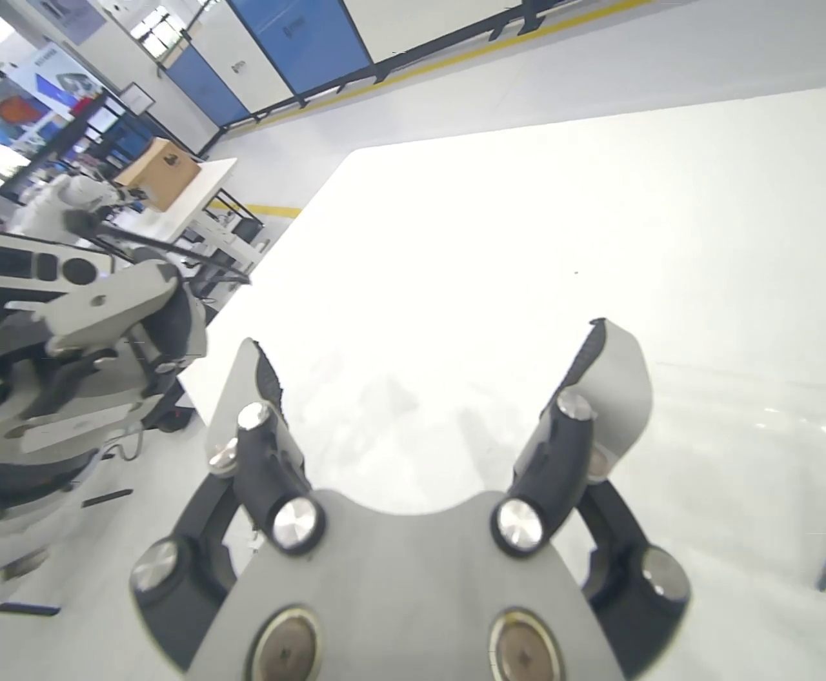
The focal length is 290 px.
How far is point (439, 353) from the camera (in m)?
0.304
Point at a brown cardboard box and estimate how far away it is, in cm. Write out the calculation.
Pixel: (162, 171)
Endpoints: (143, 191), (179, 148)
Apparent size = √((179 - 143)² + (191 - 148)²) = 56 px
Physical size ≈ 29.4 cm
Distance = focal length × physical size / apparent size = 290 × 29.4 / 56 = 152.2 cm
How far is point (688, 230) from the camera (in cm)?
24.6
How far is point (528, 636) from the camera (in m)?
0.046
